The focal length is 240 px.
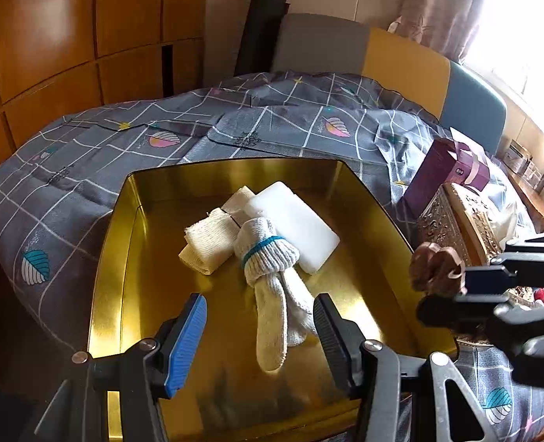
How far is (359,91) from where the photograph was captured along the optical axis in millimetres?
754

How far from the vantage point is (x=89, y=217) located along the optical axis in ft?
0.834

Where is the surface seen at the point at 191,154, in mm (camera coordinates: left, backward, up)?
(131, -370, 110)

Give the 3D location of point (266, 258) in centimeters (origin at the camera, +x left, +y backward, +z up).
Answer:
(0.4, -19.1, -3.0)

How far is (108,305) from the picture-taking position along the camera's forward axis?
156 millimetres

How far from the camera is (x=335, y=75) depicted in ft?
2.532

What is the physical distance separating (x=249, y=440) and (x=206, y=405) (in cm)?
4.4

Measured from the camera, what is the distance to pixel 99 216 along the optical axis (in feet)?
0.848

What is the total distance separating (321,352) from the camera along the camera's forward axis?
0.182 m

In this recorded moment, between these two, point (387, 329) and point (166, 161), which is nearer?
point (387, 329)

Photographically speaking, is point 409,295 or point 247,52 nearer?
point 409,295

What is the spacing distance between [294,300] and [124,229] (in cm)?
18.8

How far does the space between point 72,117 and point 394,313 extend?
3.039ft

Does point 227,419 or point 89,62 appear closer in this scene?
point 227,419

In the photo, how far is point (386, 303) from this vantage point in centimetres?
22.3

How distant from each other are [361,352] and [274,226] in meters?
0.168

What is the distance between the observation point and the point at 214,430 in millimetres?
126

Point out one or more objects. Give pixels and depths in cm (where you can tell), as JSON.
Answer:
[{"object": "grey patterned quilt", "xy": [107, 155], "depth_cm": 36.2}, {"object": "purple box", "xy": [444, 171], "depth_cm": 27.0}, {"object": "blue band", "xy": [262, 248]}, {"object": "gold tray", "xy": [112, 273], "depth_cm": 17.8}, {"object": "cream folded cloth", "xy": [206, 242], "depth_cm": 21.3}, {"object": "white sponge block", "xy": [296, 222], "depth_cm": 24.5}]
